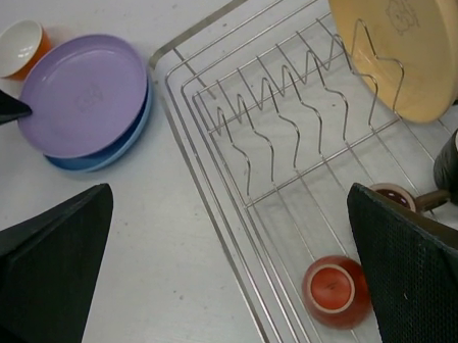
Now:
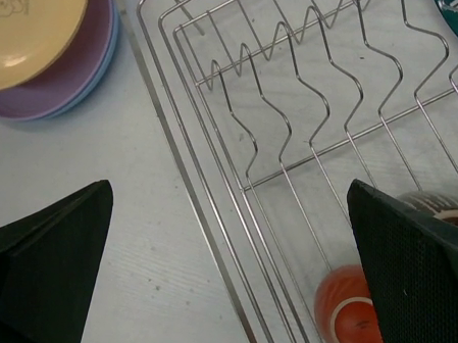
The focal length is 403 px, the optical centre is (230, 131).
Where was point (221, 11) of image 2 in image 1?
[227, 81]
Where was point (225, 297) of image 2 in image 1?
[236, 298]
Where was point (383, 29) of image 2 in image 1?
[346, 81]
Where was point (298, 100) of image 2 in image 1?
[286, 139]
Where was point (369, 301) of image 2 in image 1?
[335, 267]
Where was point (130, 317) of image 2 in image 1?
[159, 323]
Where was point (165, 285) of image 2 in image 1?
[188, 293]
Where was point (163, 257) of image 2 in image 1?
[186, 270]
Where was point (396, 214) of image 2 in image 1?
on the gripper
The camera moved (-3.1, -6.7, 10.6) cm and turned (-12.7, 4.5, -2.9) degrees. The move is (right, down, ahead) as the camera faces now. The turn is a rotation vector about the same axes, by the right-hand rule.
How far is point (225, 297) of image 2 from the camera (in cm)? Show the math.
Same point in image 1: (236, 298)
Lens distortion: small
With the camera's turn undone = (236, 298) rotated by (12.7, -4.5, 2.9) degrees = (199, 200)
Parallax in y = 200 - 297 = -97 px
Pixels from centre = 200 - 131 = 69 px
Depth = (focal length × move down - pixels from centre × move ahead) / parallax = (403 × (-6.7) - 69 × 10.6) / (-97) = (-2700.1 - 731.4) / (-97) = -3431.5 / (-97) = 35.4 cm
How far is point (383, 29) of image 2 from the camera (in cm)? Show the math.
Same point in image 1: (346, 81)
Lens distortion: small
With the camera's turn undone = (346, 81) rotated by (12.7, -4.5, 2.9) degrees = (322, -6)
Parallax in x = 322 - 383 = -61 px
Pixels from centre = 322 - 230 = 92 px
Depth = (focal length × move right - pixels from centre × move ahead) / parallax = (403 × (-3.1) - 92 × 10.6) / (-61) = (-1249.3 - 975.2) / (-61) = -2224.5 / (-61) = 36.5 cm
